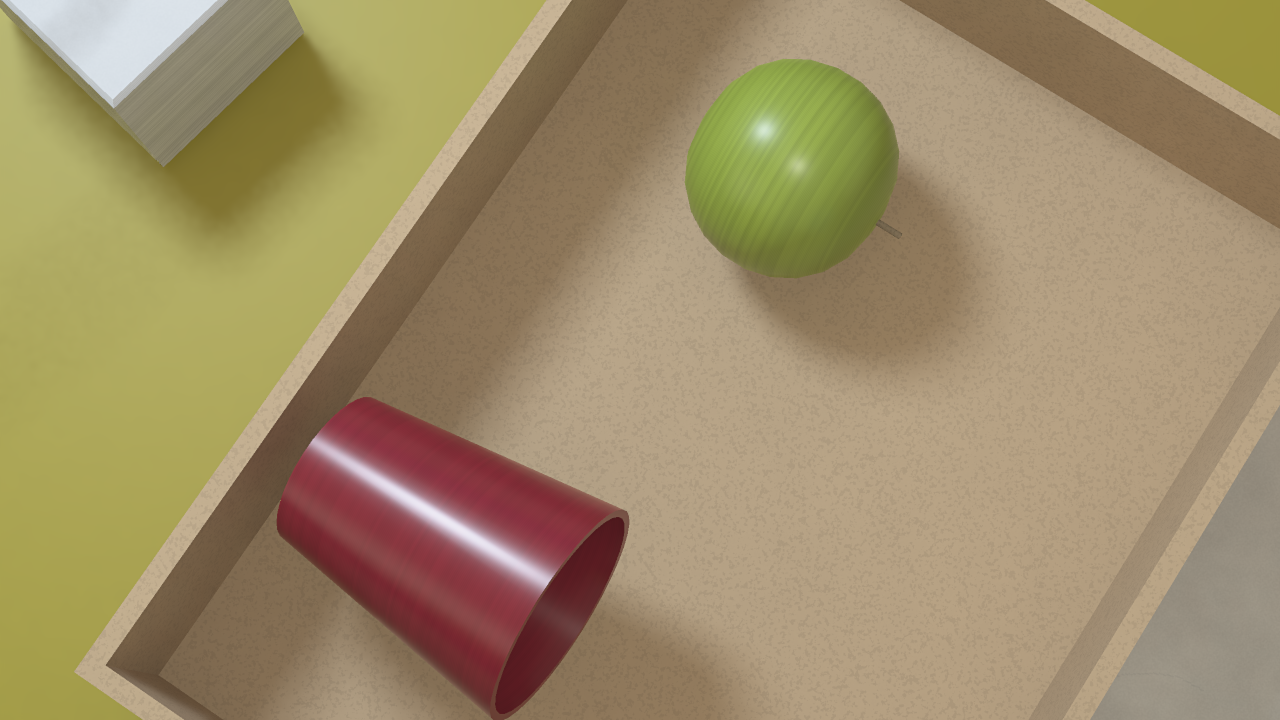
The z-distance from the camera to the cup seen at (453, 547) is 65.7 cm.
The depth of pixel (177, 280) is 78.8 cm.
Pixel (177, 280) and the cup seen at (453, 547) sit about 20.2 cm from each other.
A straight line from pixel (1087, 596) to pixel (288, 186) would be 35.3 cm long.
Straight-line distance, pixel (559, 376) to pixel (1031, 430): 18.4 cm.
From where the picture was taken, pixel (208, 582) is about 74.0 cm away.
